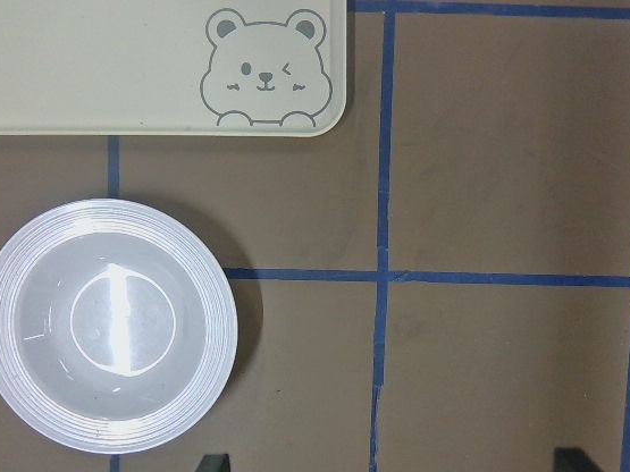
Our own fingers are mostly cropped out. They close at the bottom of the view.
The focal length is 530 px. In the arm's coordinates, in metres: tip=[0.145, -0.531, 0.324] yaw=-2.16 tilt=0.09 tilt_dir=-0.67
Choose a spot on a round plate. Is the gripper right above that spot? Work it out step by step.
Round plate: pixel (111, 311)
Where the gripper would land: (361, 328)
Gap right in the picture ≈ -0.229 m
Gap up in the picture ≈ 0.021 m
Picture right, in the arm's axes = (cos(yaw), sin(yaw)) = (cos(-2.16), sin(-2.16)) = (-0.556, -0.831)
Picture up, in the arm's axes = (-sin(yaw), cos(yaw)) = (0.831, -0.556)
Move = gap right × picture right + gap up × picture up = -0.229 × (-0.556, -0.831) + 0.021 × (0.831, -0.556) = (0.145, 0.179) m
New position = tip + move = (0.145, -0.531) + (0.145, 0.179) = (0.290, -0.352) m
Length of the move = √(0.145² + 0.179²) = 0.230 m
Lined up (within 0.02 m)? 0.230 ≥ 0.02, so no
